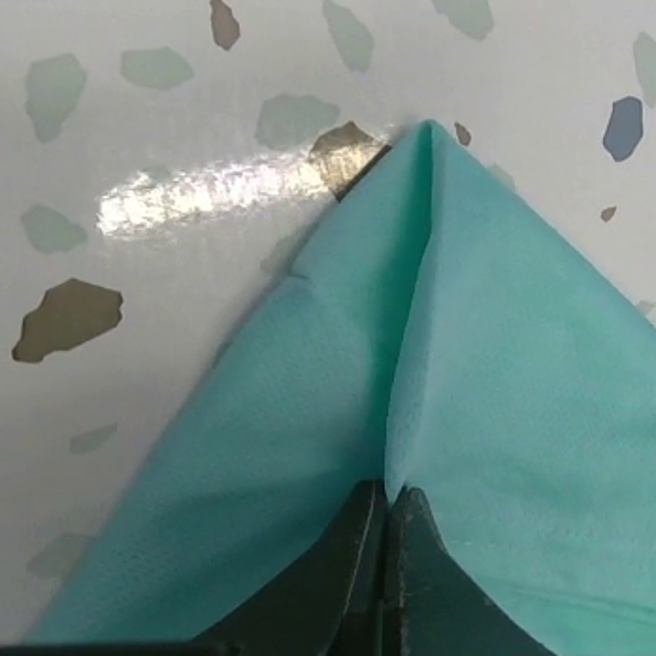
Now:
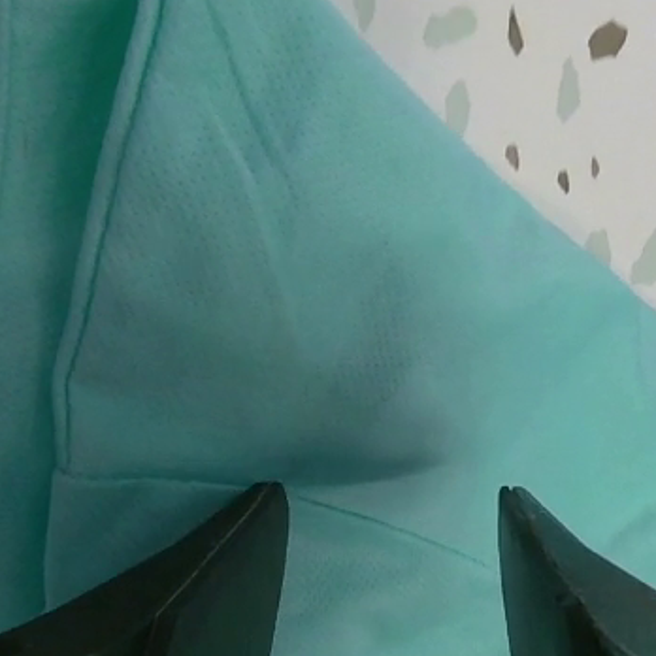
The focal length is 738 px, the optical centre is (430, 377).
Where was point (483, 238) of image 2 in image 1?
hidden
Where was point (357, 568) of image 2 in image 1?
out of view
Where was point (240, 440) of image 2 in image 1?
out of view
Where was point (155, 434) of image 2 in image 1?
out of view
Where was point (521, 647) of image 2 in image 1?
on the gripper
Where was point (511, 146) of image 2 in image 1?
hidden
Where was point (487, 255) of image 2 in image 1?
hidden
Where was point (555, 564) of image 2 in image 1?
on the gripper
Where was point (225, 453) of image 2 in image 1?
out of view
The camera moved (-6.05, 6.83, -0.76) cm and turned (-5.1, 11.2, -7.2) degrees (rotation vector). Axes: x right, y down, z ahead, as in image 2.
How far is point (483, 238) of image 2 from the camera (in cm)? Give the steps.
Same point in image 1: hidden, so can't triangulate
Depth by eye ≈ 17.2 cm
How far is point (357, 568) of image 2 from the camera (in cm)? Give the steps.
Same point in image 1: out of view, so can't triangulate
Depth by eye ≈ 17.9 cm
